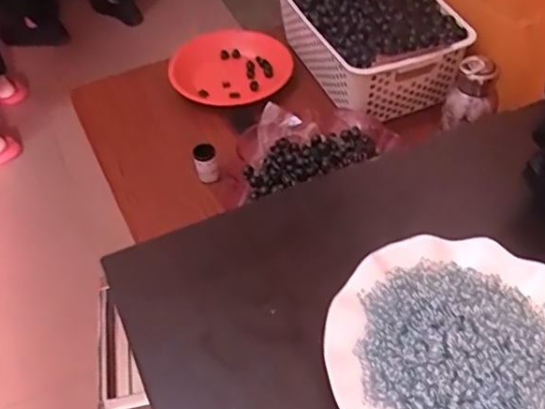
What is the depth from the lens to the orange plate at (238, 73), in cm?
94.3
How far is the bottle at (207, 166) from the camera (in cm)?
78.6
